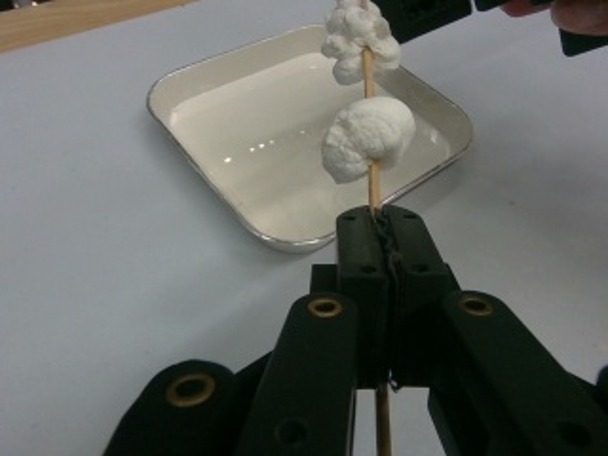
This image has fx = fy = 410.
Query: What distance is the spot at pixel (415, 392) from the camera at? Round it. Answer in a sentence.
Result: The spot at pixel (415, 392) sits 0.17 m from the camera.
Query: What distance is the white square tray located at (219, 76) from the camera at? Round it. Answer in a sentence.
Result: The white square tray located at (219, 76) sits 0.27 m from the camera.
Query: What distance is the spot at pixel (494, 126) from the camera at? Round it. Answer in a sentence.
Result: The spot at pixel (494, 126) sits 0.26 m from the camera.
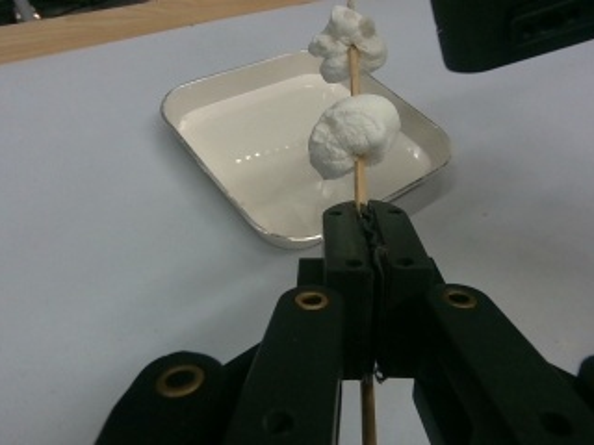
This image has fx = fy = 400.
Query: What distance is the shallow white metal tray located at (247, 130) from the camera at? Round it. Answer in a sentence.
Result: The shallow white metal tray located at (247, 130) sits 0.28 m from the camera.
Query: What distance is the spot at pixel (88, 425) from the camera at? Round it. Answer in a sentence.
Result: The spot at pixel (88, 425) sits 0.16 m from the camera.
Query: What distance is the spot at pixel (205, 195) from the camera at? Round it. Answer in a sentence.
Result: The spot at pixel (205, 195) sits 0.24 m from the camera.
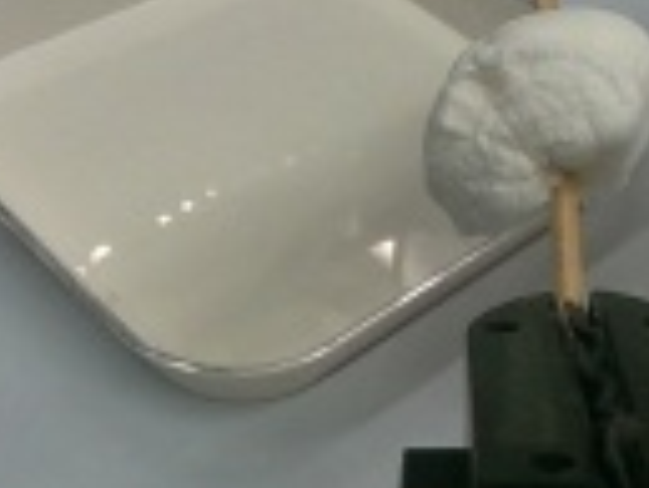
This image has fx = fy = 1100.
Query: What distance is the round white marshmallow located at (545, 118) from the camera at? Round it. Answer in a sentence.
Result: The round white marshmallow located at (545, 118) sits 0.09 m from the camera.
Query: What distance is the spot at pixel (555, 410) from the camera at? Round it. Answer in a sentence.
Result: The spot at pixel (555, 410) sits 0.08 m from the camera.
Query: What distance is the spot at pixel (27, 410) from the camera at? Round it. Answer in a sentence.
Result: The spot at pixel (27, 410) sits 0.23 m from the camera.
